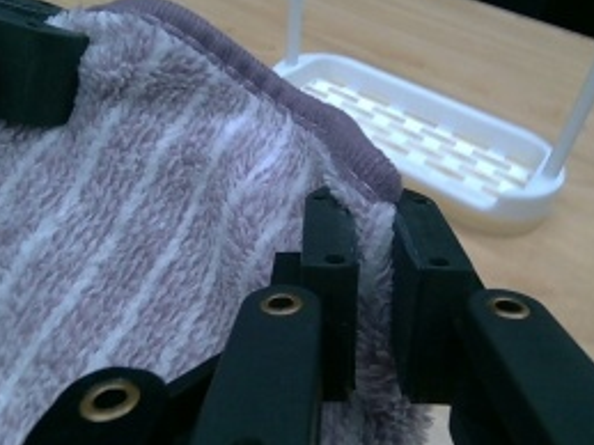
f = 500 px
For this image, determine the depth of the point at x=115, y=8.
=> I'd say 12.1 cm.
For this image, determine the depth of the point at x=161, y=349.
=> I'd say 9.8 cm.
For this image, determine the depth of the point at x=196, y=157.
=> I'd say 12.4 cm.
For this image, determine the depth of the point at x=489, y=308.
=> I'd say 6.8 cm.
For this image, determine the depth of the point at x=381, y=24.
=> I'd say 41.8 cm.
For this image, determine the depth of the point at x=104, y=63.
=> I'd say 11.8 cm.
